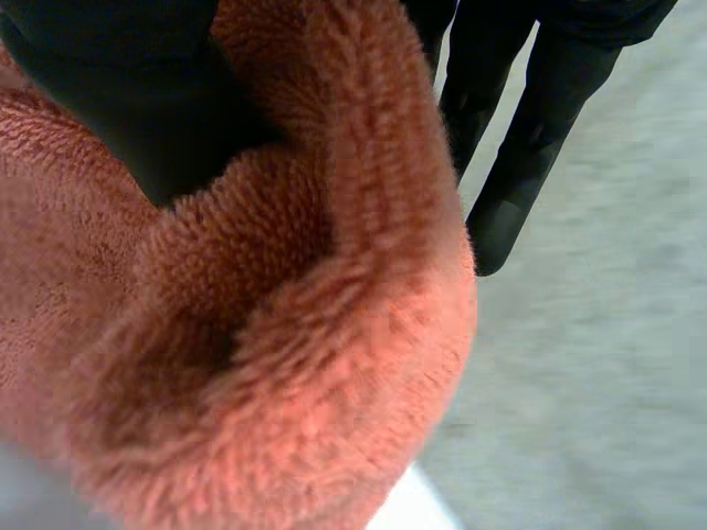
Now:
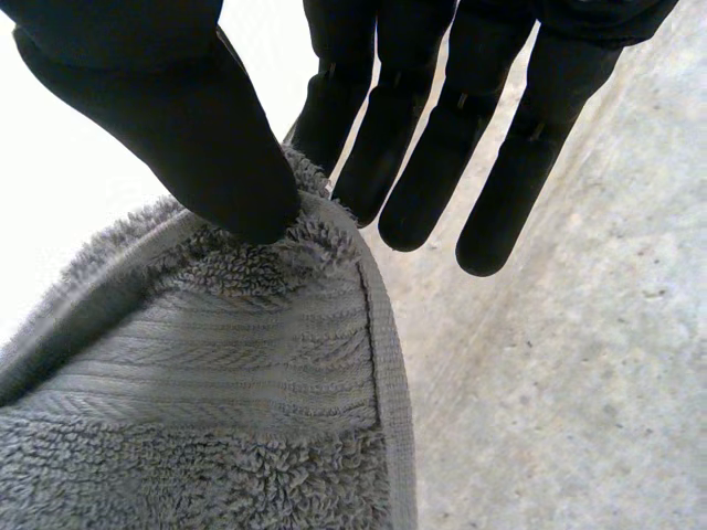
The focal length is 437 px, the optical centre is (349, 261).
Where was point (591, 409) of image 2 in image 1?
[650, 245]
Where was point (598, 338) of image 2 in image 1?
[689, 173]
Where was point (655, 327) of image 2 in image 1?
out of view
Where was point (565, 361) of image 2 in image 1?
[639, 191]
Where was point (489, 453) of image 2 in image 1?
[517, 267]
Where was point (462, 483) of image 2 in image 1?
[476, 290]
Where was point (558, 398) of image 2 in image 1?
[616, 227]
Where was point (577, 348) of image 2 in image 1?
[659, 179]
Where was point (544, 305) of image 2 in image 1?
[637, 126]
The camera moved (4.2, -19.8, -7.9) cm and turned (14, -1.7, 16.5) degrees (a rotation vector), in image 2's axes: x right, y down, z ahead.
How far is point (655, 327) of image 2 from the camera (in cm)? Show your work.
Same point in image 1: out of view, so can't triangulate
Depth by eye ~ 57.2 cm
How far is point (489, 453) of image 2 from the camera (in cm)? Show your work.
Same point in image 1: (517, 267)
Lens distortion: small
Corrected for the turn = (517, 267) rotated by (-14, 1.7, -16.5) degrees = (546, 323)
Parallax in y = 323 - 453 = -130 px
Pixels from centre = 323 - 261 = 62 px
Depth = (focal length * move down - pixels from centre * move ahead) / parallax = (437 * (-19.8) - 62 * (-7.9)) / (-130) = (-8652.6 - (-489.8)) / (-130) = -8162.8 / (-130) = 62.8 cm
